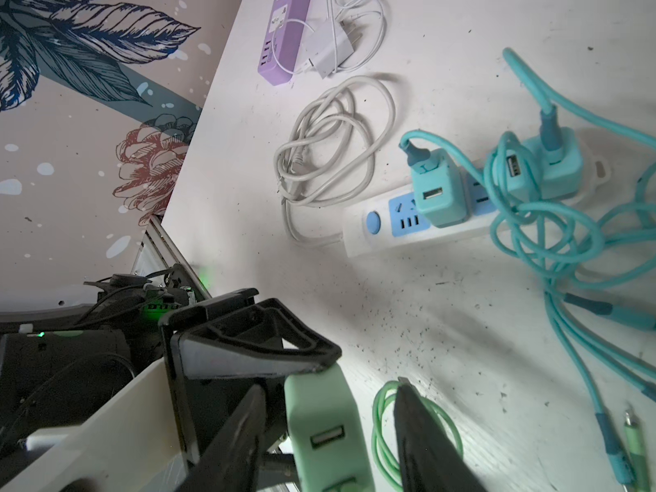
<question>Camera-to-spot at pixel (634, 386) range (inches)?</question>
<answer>6.5 inches.</answer>
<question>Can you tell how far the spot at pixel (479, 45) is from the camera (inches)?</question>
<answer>9.9 inches.</answer>
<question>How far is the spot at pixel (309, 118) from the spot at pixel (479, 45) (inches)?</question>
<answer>8.2 inches.</answer>
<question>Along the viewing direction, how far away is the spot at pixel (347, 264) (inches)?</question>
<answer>12.1 inches.</answer>
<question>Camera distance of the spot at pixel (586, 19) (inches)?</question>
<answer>8.1 inches.</answer>
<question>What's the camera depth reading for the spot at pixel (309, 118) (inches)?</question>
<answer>14.9 inches.</answer>
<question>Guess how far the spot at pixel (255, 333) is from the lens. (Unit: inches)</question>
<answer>6.3 inches.</answer>
